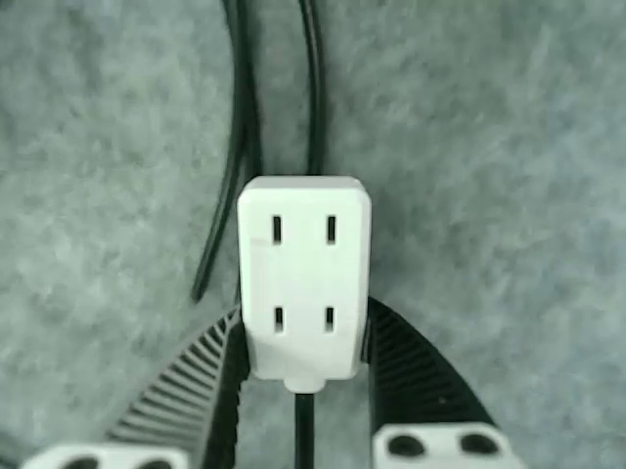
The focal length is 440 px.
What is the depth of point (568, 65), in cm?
10.7
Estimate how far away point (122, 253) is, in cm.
12.5
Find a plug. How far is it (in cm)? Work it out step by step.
Position in the image: (305, 225)
Edges: (241, 284), (368, 284)
Size in the image = 368 - 241 = 127 px
True size ~ 2.9 cm
Distance from the camera = focal length * true size / size in the image = 440 * 2.9 / 127 = 10.0 cm
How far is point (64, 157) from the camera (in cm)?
11.6
